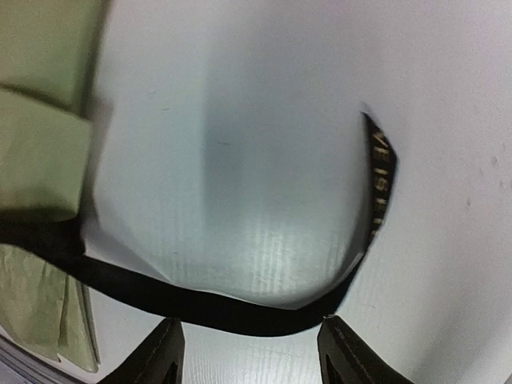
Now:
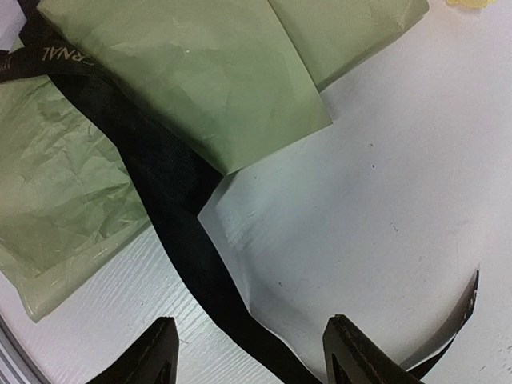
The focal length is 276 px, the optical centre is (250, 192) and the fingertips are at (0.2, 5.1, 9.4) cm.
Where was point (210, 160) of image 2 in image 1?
[63, 215]
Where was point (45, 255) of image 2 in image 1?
[53, 333]
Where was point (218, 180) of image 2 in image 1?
[77, 222]
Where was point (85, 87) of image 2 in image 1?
out of view
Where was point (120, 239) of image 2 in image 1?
[75, 292]
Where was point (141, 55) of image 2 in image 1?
out of view
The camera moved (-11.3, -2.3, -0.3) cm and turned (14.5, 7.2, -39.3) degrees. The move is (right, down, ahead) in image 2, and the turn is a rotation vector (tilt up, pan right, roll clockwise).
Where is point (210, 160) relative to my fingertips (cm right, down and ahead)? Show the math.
Same point in image 1: (63, 215)
Lens distortion: too large to triangulate
Estimated depth ≈ 14.5 cm
Right of the camera = (x − centre x) × depth / focal length = (210 − 250) × 14.5 / 276 = -2.1 cm
Down from the camera = (y − centre y) × depth / focal length = (160 − 192) × 14.5 / 276 = -1.7 cm
Offset = (right, down, depth) − fingertips = (-2.1, -1.7, 14.5) − (0.2, 5.1, 9.4) = (-2.3, -6.8, 5.1) cm
Between the fingers? no
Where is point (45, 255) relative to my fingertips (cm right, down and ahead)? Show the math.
Same point in image 1: (53, 333)
Lens distortion: too large to triangulate
Estimated depth ≈ 13.3 cm
Right of the camera ≈ -12.5 cm
Down from the camera ≈ 3.8 cm
Offset = (right, down, depth) − fingertips = (-12.5, 3.8, 13.3) − (0.2, 5.1, 9.4) = (-12.7, -1.3, 3.9) cm
Between the fingers? no
